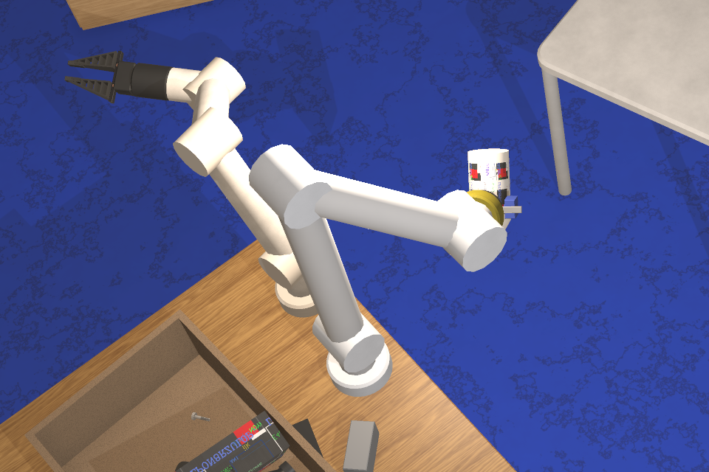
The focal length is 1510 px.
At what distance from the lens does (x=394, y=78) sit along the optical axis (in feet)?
11.688

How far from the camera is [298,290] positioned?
93.86 inches

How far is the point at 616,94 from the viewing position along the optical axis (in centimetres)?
283.9

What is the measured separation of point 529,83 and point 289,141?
57.2 centimetres

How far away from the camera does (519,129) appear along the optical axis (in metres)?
3.411

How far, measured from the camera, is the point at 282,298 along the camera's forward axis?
2407mm

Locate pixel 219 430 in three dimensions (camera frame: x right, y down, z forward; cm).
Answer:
(-20.9, 30.1, 233.4)

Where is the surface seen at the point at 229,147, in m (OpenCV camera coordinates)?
(-0.182, -0.130, 2.197)

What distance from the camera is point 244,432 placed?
217.1cm

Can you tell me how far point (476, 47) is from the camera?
3566mm

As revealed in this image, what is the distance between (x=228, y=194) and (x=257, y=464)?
0.402 metres

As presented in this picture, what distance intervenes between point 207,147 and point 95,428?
1.643 feet

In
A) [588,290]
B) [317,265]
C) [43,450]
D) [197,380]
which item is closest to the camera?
[317,265]

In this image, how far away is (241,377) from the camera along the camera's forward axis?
224.1 cm

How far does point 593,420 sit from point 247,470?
1042mm

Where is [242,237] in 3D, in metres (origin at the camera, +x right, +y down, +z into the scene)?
(-0.252, 0.004, 3.394)

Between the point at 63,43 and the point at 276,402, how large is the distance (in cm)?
177.8

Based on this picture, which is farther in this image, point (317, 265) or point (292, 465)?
point (292, 465)

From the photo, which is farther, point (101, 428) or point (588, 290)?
point (588, 290)

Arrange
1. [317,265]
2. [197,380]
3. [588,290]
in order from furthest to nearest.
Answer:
[588,290] → [197,380] → [317,265]

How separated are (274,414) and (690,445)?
1062 millimetres

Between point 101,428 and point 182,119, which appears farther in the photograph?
point 182,119

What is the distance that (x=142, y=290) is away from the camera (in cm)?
336.6
